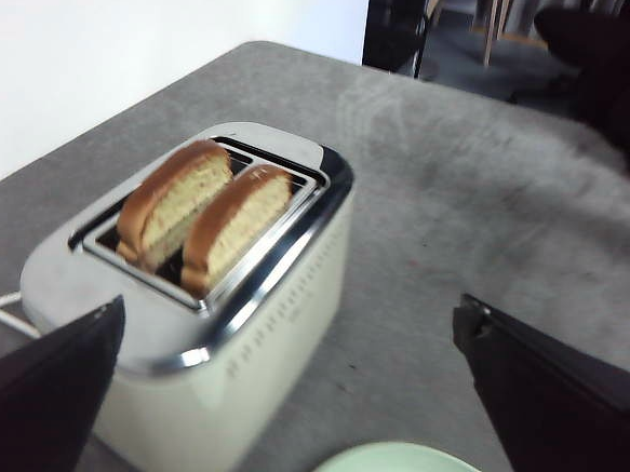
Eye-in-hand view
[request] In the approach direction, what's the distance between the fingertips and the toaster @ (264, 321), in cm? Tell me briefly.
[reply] Something like 16.1 centimeters.
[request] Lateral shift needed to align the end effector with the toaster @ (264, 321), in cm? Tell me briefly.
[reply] 1.8 centimeters left to line up with the toaster @ (264, 321).
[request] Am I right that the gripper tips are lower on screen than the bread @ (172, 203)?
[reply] Yes.
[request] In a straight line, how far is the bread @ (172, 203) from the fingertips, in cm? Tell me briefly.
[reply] 22.0 centimeters.
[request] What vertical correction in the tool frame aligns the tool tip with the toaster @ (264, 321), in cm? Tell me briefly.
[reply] Shift 10.7 centimeters down to line up.
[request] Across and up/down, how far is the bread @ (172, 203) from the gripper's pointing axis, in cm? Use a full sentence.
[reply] It's 8.2 centimeters left and 3.9 centimeters down in the gripper's frame.
